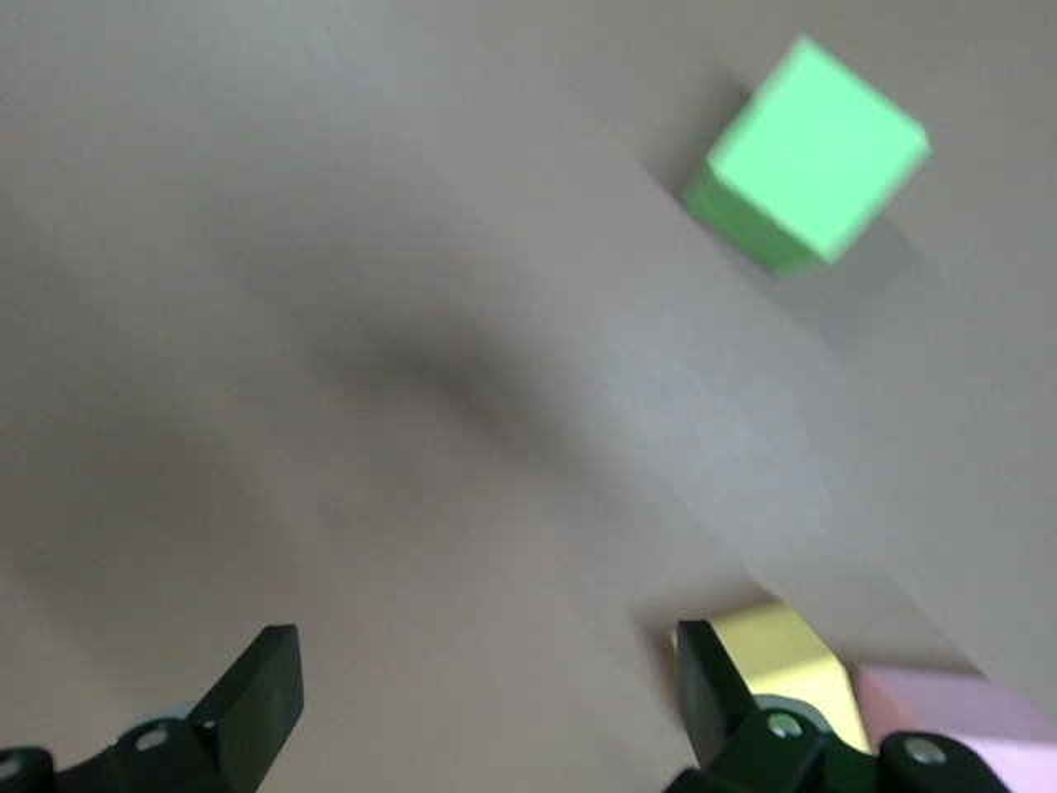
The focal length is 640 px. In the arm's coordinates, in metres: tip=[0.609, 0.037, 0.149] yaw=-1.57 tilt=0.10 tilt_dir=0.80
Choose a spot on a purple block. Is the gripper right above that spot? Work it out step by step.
Purple block: at (970, 709)
Where the gripper would land: (530, 506)
Offset right in the picture ~ 0.190 m
Offset up in the picture ~ -0.080 m
Picture right, in the arm's axes = (cos(yaw), sin(yaw)) = (cos(-1.57), sin(-1.57)) = (0.001, -1.000)
Picture up, in the arm's axes = (-sin(yaw), cos(yaw)) = (1.000, 0.001)
Move = offset right * picture right + offset up * picture up = 0.190 * (0.001, -1.000) + (-0.080) * (1.000, 0.001) = (-0.080, -0.190) m
Target = tip + move = (0.609, 0.037) + (-0.080, -0.190) = (0.529, -0.153) m
Distance to move = sqrt((-0.080)**2 + (-0.190)**2) = 0.206 m
Lined up (within 0.02 m)? 0.206 >= 0.02, so no
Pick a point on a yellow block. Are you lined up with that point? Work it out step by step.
Yellow block: at (780, 656)
Where the gripper would land: (530, 506)
Offset right in the picture ~ 0.110 m
Offset up in the picture ~ -0.057 m
Picture right, in the arm's axes = (cos(yaw), sin(yaw)) = (cos(-1.57), sin(-1.57)) = (0.001, -1.000)
Picture up, in the arm's axes = (-sin(yaw), cos(yaw)) = (1.000, 0.001)
Move = offset right * picture right + offset up * picture up = 0.110 * (0.001, -1.000) + (-0.057) * (1.000, 0.001) = (-0.057, -0.110) m
Target = tip + move = (0.609, 0.037) + (-0.057, -0.110) = (0.552, -0.073) m
Distance to move = sqrt((-0.057)**2 + (-0.110)**2) = 0.124 m
Lined up (within 0.02 m)? 0.124 >= 0.02, so no
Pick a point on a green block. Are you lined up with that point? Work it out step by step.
Green block: at (820, 149)
Where the gripper would land: (530, 506)
Offset right in the picture ~ 0.117 m
Offset up in the picture ~ 0.150 m
Picture right, in the arm's axes = (cos(yaw), sin(yaw)) = (cos(-1.57), sin(-1.57)) = (0.001, -1.000)
Picture up, in the arm's axes = (-sin(yaw), cos(yaw)) = (1.000, 0.001)
Move = offset right * picture right + offset up * picture up = 0.117 * (0.001, -1.000) + 0.150 * (1.000, 0.001) = (0.150, -0.117) m
Target = tip + move = (0.609, 0.037) + (0.150, -0.117) = (0.759, -0.080) m
Distance to move = sqrt(0.150**2 + (-0.117)**2) = 0.190 m
Lined up (within 0.02 m)? 0.190 >= 0.02, so no
